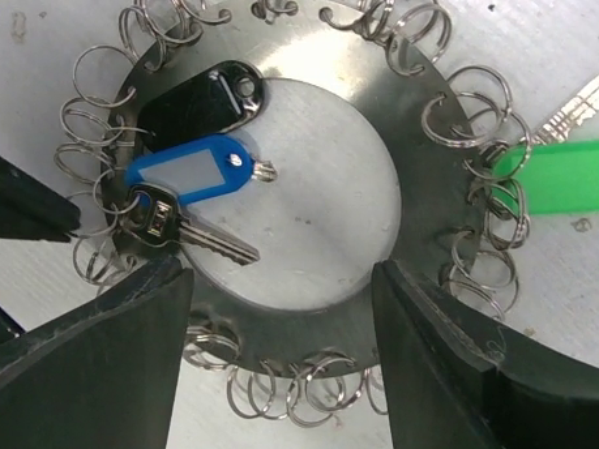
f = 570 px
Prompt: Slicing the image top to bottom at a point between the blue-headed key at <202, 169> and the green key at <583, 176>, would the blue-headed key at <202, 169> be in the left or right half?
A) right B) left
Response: B)

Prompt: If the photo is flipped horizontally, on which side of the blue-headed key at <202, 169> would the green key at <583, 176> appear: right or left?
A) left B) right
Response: A)

